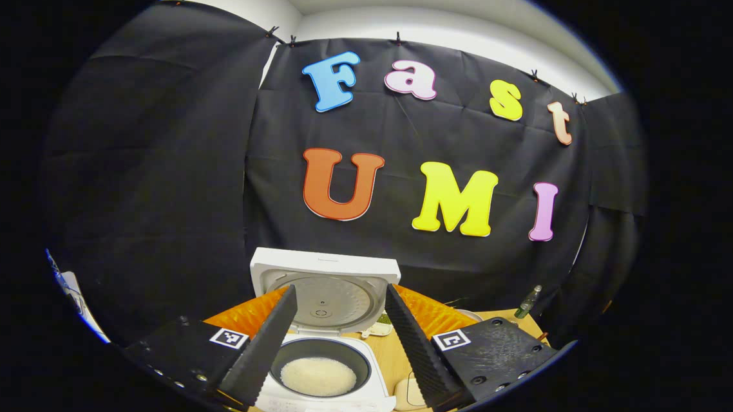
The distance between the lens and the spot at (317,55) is 69.1 cm.
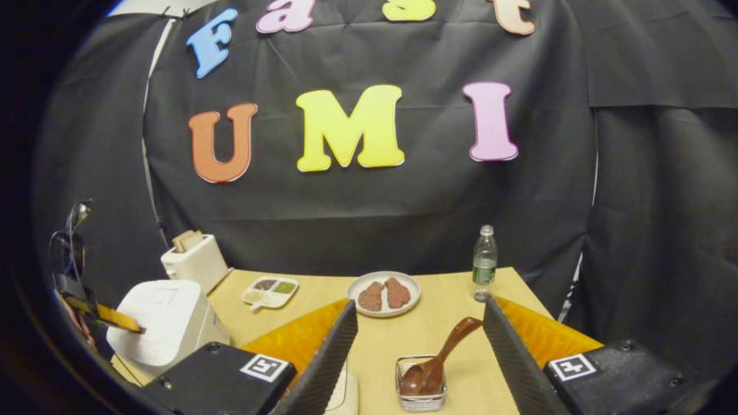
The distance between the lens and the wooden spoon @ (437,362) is 32.1 cm.
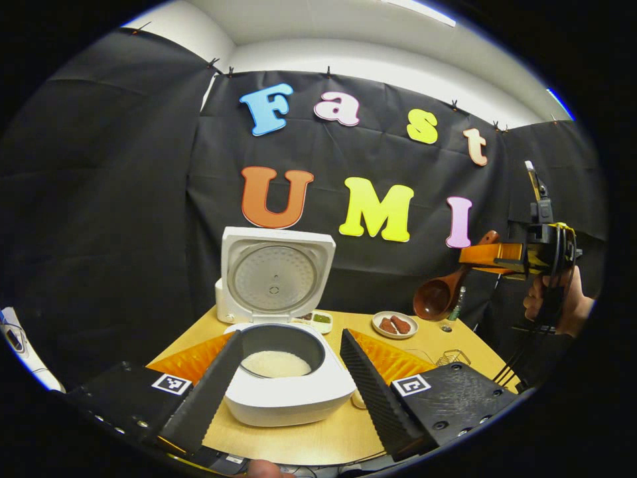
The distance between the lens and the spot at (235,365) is 11.3 cm.
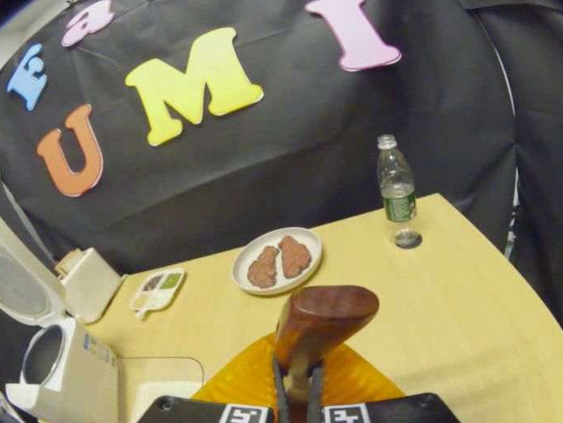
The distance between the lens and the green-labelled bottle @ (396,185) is 40.1 cm.
